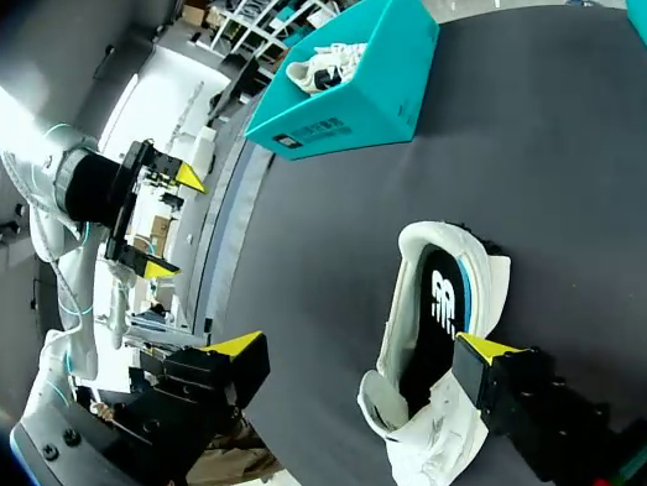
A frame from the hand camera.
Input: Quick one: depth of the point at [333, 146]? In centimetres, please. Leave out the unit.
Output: 46.2
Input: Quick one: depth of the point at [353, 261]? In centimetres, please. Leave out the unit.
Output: 37.8
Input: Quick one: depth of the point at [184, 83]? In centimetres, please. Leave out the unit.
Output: 348.3
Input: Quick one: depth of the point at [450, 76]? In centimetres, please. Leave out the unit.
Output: 31.1
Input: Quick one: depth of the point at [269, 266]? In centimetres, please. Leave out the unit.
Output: 57.6
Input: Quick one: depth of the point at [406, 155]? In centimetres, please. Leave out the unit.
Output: 34.7
